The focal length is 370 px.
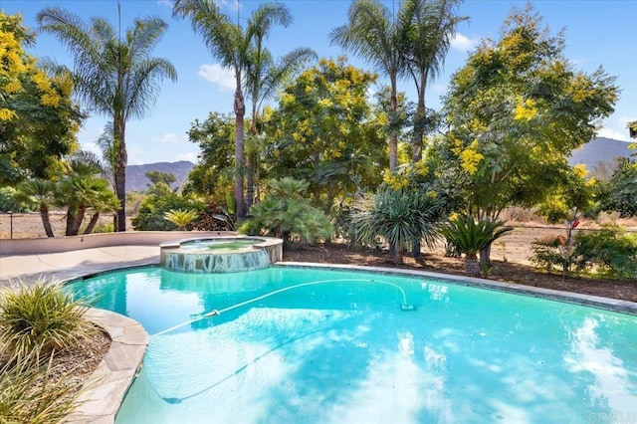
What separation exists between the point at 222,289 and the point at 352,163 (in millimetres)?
7687

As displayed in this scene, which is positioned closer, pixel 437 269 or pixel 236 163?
pixel 437 269

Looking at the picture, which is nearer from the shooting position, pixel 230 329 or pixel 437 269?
pixel 230 329

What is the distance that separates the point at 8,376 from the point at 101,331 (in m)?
1.92

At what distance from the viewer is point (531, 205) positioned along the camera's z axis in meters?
9.81

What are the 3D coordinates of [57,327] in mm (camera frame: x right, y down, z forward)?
(-2751, 1221, 3941)

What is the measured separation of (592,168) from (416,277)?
16.8 feet

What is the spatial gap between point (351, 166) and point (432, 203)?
5.34 meters

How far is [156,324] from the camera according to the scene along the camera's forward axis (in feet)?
19.2

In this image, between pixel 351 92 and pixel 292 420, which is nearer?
pixel 292 420

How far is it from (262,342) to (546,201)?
8359mm

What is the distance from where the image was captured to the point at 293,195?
1250 centimetres

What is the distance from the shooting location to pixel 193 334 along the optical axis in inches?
218

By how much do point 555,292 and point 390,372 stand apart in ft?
15.0

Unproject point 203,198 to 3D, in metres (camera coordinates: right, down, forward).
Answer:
(-6.07, -0.71, 19.77)

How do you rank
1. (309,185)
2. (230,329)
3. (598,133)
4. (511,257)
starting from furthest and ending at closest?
(309,185), (511,257), (598,133), (230,329)

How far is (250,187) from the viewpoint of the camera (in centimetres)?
1423

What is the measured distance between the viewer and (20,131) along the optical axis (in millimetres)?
11016

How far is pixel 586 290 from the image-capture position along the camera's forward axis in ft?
25.2

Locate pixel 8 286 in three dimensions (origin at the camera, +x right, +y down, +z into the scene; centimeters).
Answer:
(-581, 139, 702)

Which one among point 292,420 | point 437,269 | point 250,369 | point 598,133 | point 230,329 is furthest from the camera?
point 437,269

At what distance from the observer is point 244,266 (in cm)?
945

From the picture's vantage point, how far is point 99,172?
13188 mm
